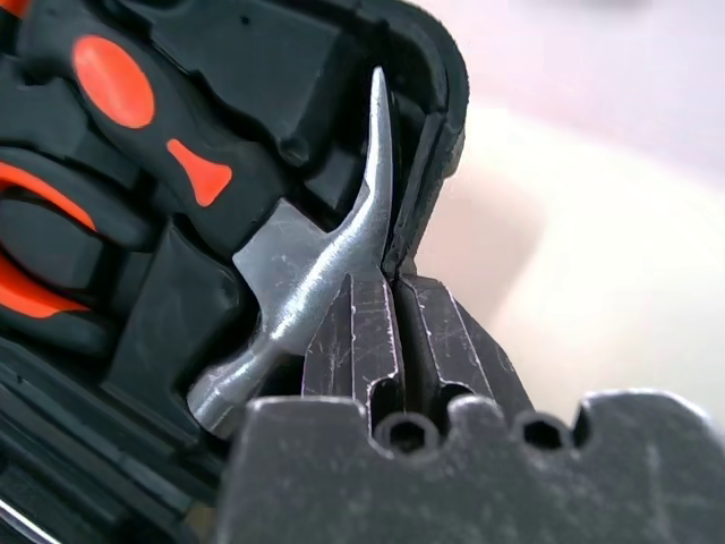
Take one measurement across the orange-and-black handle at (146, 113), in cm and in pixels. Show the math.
Physical size ≈ 2.1 cm
Opposite edges: (117, 144), (182, 77)
Size in the image = √((182 − 117)² + (144 − 77)²) = 93 px
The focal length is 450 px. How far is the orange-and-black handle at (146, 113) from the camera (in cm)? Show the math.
Distance from the camera = focal length × physical size / size in the image = 450 × 2.1 / 93 = 10.2 cm
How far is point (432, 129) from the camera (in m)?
0.089
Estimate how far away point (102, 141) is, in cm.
10.6
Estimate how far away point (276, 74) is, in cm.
9.5
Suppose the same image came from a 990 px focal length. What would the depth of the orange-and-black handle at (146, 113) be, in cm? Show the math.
Distance from the camera = focal length × physical size / size in the image = 990 × 2.1 / 93 = 22.4 cm
